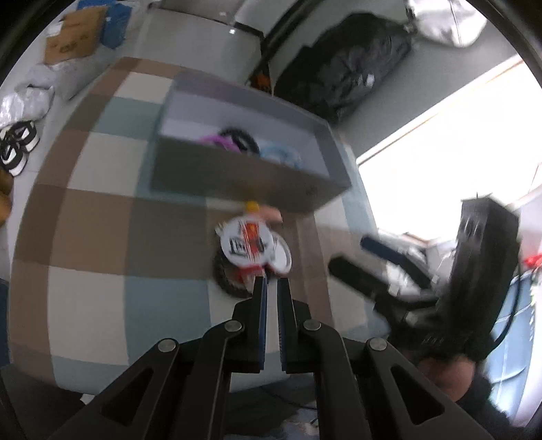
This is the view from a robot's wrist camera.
<question>Compared to the point at column 182, row 289, how much farther from the lens is the badge at column 246, row 242?</question>
<answer>Approx. 26 mm.</answer>
<question>Need to know how much deeper the point at column 177, row 301 is than the point at column 243, row 360.</question>
<answer>Approx. 70 mm.</answer>
<question>Order the point at column 164, row 207 and the point at column 374, row 122 by distance to the camera: which is closest?</question>
<answer>The point at column 164, row 207.</answer>
<question>I want to know how far the point at column 184, row 234 is from the camera.</question>
<answer>Approx. 156 mm.</answer>
<question>Range to the point at column 166, row 93?</question>
<answer>Approx. 203 mm.</answer>
<question>Judging from the image, how far is the point at column 243, row 360 from the badge at column 246, row 242?</question>
<answer>Approx. 107 mm.</answer>
<question>Based on this photo, what's the distance between the point at column 164, row 207 and the point at column 177, row 301?</question>
<answer>Approx. 74 mm.</answer>
